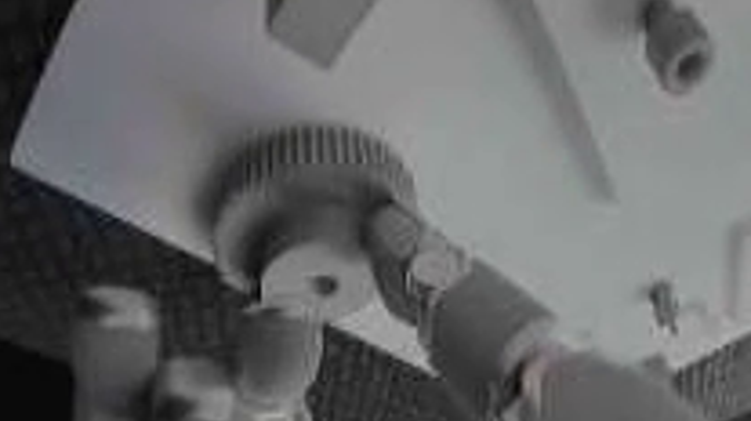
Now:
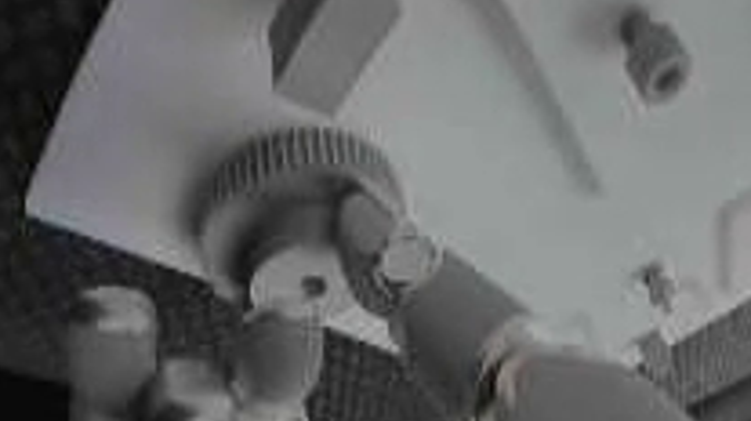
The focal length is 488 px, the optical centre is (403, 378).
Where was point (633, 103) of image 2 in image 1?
[651, 93]
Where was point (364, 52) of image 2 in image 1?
out of view
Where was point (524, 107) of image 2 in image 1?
[536, 94]
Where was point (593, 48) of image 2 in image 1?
[611, 31]
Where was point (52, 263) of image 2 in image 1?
[41, 223]
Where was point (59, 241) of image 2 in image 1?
[49, 200]
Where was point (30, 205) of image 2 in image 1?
[17, 155]
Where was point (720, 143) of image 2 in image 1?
[737, 152]
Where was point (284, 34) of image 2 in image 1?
out of view
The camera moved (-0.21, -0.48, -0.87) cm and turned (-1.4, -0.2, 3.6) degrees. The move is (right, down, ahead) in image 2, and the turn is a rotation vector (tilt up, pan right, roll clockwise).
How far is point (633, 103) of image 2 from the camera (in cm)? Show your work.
Same point in image 1: (651, 93)
Lens distortion: too large to triangulate
Depth ≈ 11.3 cm
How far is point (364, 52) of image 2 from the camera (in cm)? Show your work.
Same point in image 1: out of view, so can't triangulate
Depth ≈ 7.3 cm
